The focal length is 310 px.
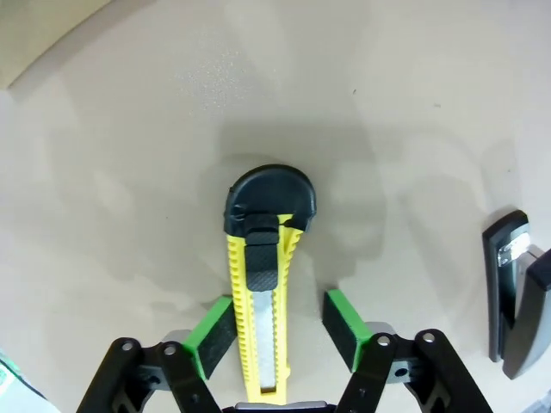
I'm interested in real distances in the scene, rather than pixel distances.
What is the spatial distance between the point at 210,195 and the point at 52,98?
0.090 m

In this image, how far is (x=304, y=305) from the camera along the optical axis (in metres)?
0.149

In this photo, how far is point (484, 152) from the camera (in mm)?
128

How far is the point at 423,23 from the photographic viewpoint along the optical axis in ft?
0.355

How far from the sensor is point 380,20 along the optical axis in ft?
0.354

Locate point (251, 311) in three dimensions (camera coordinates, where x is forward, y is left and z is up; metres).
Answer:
(0.136, 0.011, -0.045)

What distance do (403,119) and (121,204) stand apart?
0.424ft

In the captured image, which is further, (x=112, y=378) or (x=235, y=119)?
(x=235, y=119)

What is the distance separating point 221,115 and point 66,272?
11.6 cm

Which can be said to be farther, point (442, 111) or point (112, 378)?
point (442, 111)

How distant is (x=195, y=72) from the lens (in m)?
0.112

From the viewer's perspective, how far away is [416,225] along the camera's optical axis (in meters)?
0.138

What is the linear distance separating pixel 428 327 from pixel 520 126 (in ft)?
0.411

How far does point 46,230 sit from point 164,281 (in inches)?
2.76

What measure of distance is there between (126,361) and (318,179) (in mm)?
102

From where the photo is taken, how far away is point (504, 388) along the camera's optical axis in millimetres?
197

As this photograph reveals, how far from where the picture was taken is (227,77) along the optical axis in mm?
114

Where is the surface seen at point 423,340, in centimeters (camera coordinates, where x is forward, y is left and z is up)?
(9.6, -5.2, -4.6)

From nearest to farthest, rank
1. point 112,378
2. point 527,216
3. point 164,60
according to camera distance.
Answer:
point 112,378 → point 164,60 → point 527,216

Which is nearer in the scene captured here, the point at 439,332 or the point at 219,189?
the point at 439,332

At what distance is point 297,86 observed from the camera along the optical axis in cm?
11.6

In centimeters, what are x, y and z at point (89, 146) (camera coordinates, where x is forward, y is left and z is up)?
(11.9, 8.3, 2.9)

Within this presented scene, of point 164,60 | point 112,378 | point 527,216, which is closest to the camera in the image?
point 112,378
